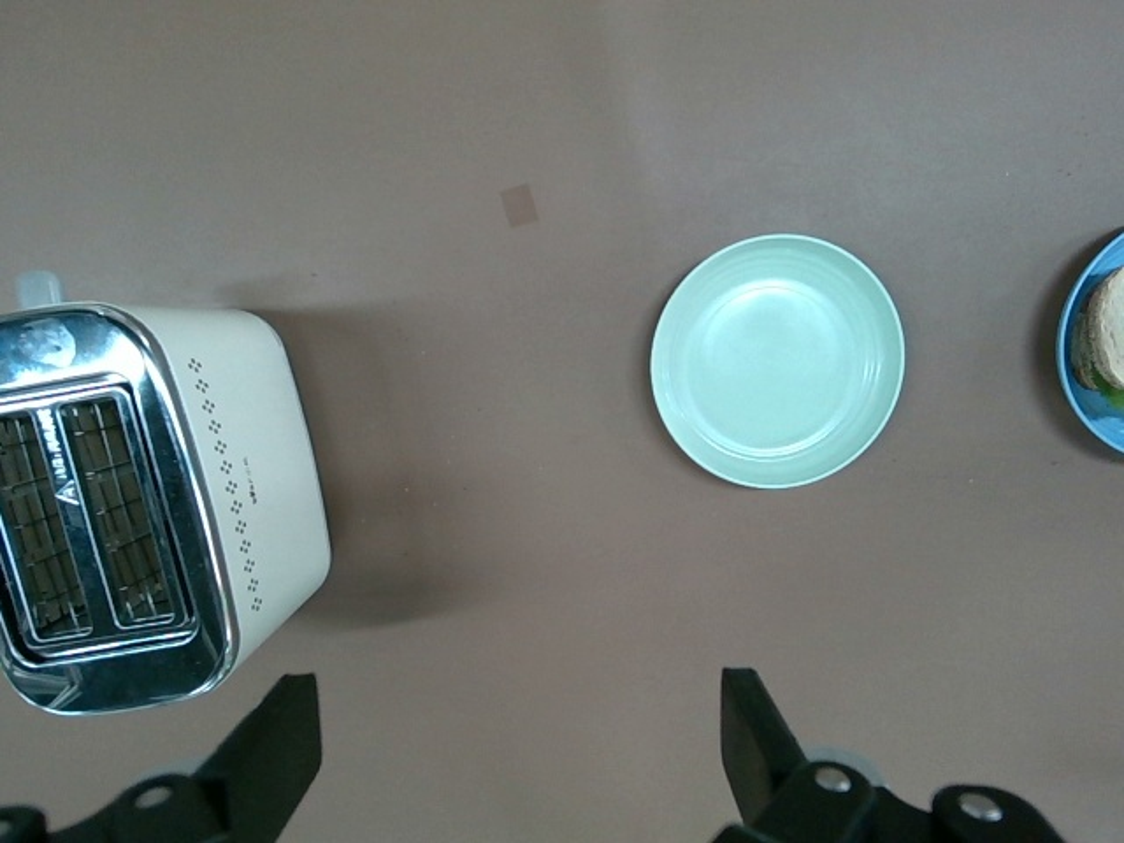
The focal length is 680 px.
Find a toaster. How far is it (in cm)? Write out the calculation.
Position in the image: (165, 527)
Opposite edges: (165, 309), (165, 701)
Size in the image = 701 - 309 = 392 px
Physical size: about 24.2 cm
Distance from the camera = focal length * physical size / size in the image = 680 * 24.2 / 392 = 42.0 cm
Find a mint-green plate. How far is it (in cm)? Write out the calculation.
Position in the image: (778, 350)
Opposite edges: (652, 360), (903, 360)
Size in the image = 903 - 652 = 251 px
Physical size: about 19.8 cm
Distance from the camera = focal length * physical size / size in the image = 680 * 19.8 / 251 = 53.6 cm
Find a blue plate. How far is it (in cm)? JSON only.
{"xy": [1091, 404], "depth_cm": 53.9}
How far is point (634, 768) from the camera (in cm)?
61.2
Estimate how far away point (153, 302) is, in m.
0.56
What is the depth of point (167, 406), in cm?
38.9
